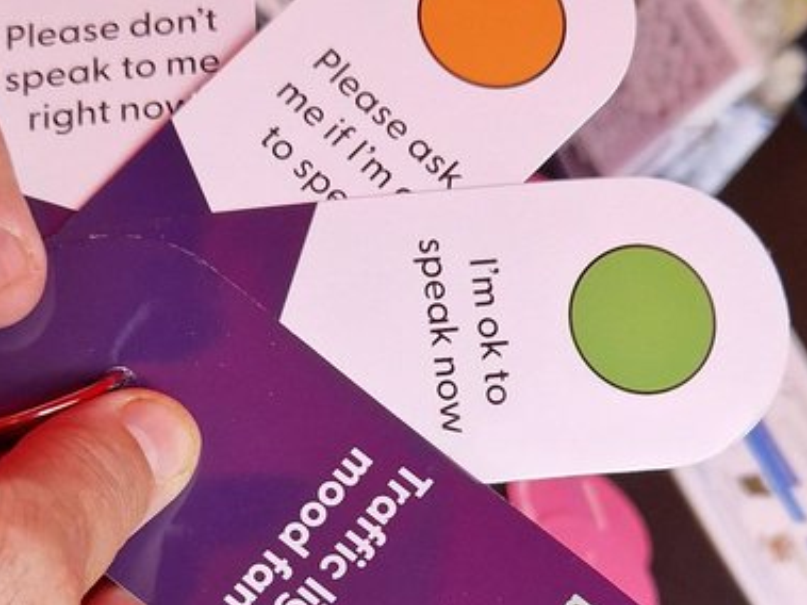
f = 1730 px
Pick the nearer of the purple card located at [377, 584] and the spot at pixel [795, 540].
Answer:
purple card located at [377, 584]
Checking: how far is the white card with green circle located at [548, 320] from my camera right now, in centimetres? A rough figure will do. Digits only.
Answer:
27
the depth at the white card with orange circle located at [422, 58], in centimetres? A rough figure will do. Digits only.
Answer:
28
